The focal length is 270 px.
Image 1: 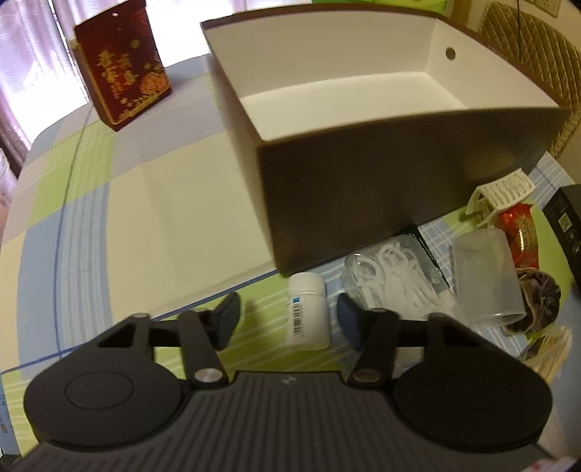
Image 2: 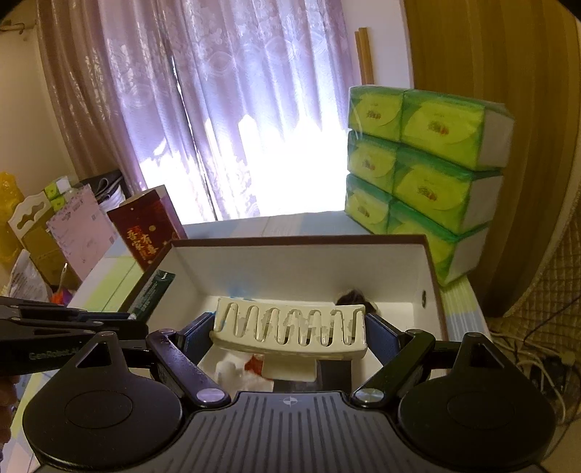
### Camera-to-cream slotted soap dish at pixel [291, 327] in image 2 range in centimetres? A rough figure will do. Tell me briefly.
Maybe 12 cm.

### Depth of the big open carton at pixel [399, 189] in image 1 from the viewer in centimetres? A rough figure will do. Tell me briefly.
Maybe 14 cm.

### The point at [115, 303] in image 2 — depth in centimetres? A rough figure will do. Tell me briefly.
Maybe 45 cm.

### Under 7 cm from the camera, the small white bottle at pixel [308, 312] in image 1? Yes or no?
no

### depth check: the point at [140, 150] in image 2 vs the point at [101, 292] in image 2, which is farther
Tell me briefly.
It's the point at [140, 150] in image 2.

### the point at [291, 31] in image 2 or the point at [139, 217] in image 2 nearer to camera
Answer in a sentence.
The point at [139, 217] in image 2 is closer to the camera.

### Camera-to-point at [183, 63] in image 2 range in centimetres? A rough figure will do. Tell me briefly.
Close to 101 cm.

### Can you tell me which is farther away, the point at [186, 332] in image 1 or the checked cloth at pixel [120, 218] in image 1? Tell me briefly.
Farther: the checked cloth at pixel [120, 218] in image 1

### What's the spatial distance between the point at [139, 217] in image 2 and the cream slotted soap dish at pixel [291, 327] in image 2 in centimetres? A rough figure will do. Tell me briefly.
My estimate is 40 cm.

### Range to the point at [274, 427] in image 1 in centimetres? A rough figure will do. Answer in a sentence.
The camera is 4 cm from the point at [274, 427] in image 1.

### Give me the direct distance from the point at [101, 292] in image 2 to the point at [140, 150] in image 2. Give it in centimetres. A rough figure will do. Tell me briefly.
About 116 cm, straight-line.

